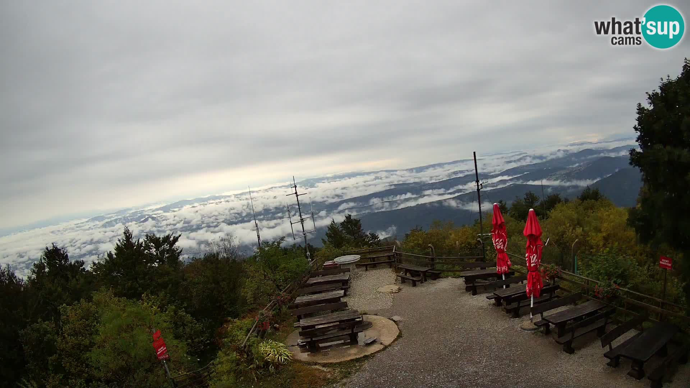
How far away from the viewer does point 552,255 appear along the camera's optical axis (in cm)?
1789

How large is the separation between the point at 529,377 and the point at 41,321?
2523cm

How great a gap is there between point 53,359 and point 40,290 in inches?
425

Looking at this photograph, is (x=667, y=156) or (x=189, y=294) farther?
(x=189, y=294)

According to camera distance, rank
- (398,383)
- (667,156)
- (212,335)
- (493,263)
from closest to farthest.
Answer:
1. (667,156)
2. (398,383)
3. (493,263)
4. (212,335)

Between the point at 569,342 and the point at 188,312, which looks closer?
the point at 569,342

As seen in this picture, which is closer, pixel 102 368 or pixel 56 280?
pixel 102 368

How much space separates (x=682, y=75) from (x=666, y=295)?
18.4 ft

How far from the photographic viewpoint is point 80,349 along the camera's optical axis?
18172 mm

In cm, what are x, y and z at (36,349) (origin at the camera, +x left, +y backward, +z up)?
(1677, -1877, -846)

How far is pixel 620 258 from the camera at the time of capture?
980cm

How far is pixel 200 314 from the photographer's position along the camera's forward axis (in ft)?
87.9

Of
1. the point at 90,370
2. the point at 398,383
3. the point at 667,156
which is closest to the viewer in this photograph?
the point at 667,156

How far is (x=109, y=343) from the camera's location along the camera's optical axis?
567 inches

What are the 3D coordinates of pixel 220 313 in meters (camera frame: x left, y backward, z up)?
(9.68, -26.86, -9.26)

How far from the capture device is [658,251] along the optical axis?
889 cm

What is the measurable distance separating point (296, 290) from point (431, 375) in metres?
8.77

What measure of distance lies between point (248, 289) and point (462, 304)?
9.12 meters

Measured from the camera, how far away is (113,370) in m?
14.1

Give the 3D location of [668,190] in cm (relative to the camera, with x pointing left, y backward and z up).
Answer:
(-556, -594, 5)

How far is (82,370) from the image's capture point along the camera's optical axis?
57.1 feet

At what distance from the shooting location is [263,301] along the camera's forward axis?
1546 cm

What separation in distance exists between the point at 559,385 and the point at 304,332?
6047mm
